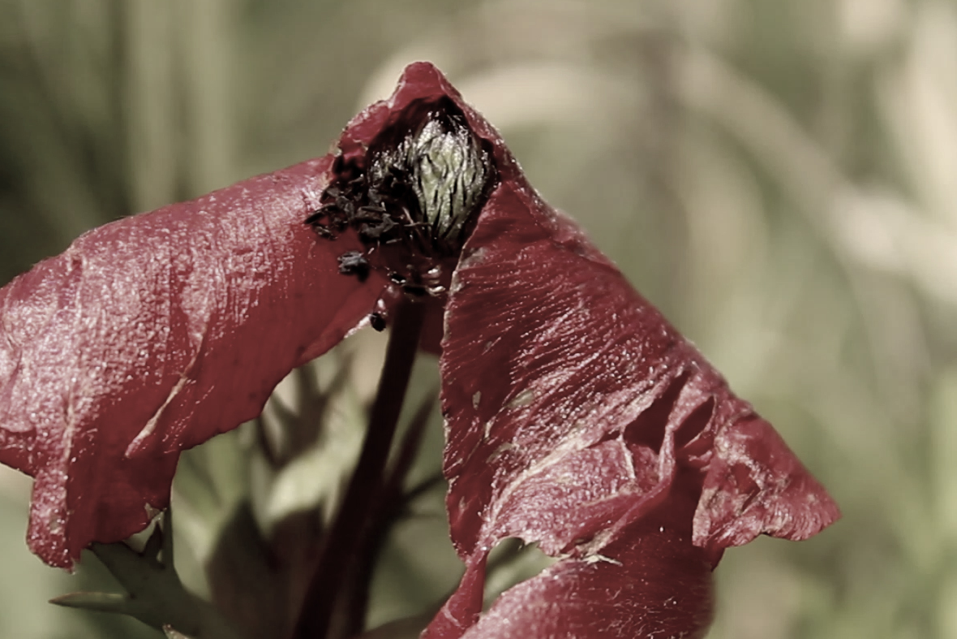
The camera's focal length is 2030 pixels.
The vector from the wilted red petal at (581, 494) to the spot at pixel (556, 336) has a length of 1 cm.
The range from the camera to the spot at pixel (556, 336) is 11 cm.
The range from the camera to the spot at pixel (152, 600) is 11 cm.
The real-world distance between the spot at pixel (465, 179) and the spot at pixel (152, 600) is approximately 3 cm.
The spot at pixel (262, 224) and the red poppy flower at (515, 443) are 2 cm apart.
